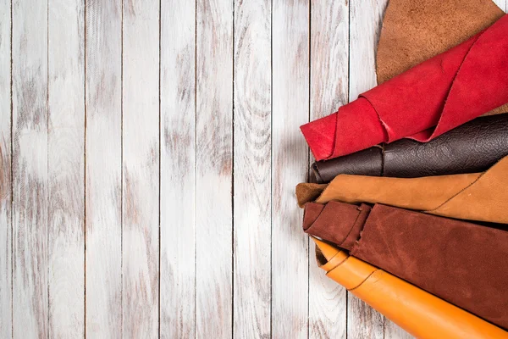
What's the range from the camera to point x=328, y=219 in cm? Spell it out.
Ninety-eight centimetres.
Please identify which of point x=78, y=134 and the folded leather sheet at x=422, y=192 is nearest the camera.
The folded leather sheet at x=422, y=192.
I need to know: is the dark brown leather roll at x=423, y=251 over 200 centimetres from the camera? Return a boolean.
False
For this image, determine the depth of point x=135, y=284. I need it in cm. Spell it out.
One hundred twenty-one centimetres.
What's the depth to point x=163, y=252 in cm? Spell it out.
One hundred twenty centimetres.
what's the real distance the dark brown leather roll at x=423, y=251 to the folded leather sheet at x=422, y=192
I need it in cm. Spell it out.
Ten centimetres.
